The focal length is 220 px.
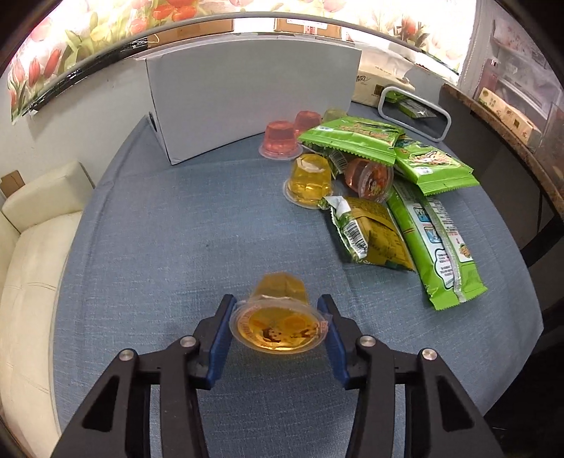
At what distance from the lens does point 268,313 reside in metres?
0.094

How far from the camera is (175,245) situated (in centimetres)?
14.8

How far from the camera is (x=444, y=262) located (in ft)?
0.436

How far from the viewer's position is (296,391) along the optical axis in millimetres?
101

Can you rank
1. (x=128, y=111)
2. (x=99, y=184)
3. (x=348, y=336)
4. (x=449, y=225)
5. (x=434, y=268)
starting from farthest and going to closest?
1. (x=128, y=111)
2. (x=99, y=184)
3. (x=449, y=225)
4. (x=434, y=268)
5. (x=348, y=336)

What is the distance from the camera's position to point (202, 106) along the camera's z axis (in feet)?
0.553

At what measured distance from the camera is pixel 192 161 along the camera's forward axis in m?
0.204

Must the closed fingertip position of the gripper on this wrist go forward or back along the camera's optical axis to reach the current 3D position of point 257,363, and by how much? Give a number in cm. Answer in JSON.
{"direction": "back", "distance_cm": 2.1}

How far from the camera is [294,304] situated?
0.294 ft

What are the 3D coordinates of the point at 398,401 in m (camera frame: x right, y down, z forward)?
(0.075, 0.099, 0.093)

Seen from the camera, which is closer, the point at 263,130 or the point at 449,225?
the point at 449,225

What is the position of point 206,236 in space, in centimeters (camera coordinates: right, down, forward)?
(-5.3, -0.6, 15.4)

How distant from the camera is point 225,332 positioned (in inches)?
3.51

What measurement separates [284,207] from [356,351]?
125 millimetres

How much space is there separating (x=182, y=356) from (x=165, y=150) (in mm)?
194

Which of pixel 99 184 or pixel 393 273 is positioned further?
pixel 99 184

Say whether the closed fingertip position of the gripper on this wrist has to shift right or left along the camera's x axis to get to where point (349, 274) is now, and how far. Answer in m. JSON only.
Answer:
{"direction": "right", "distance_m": 0.049}

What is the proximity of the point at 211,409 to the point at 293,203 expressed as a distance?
0.523ft

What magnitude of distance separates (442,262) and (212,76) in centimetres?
25.3

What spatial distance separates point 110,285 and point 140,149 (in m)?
0.189

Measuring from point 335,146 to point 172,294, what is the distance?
0.521 ft

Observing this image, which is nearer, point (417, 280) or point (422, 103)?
point (417, 280)

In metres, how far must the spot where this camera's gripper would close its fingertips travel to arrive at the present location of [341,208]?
0.079

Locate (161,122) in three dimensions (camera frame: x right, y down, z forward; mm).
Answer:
(-108, -111, 155)

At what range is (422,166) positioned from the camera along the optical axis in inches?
5.68

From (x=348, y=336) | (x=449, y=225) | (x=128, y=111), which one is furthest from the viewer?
(x=128, y=111)

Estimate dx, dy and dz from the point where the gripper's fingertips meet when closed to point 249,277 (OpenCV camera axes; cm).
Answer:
(-1.9, -1.3, 0.8)
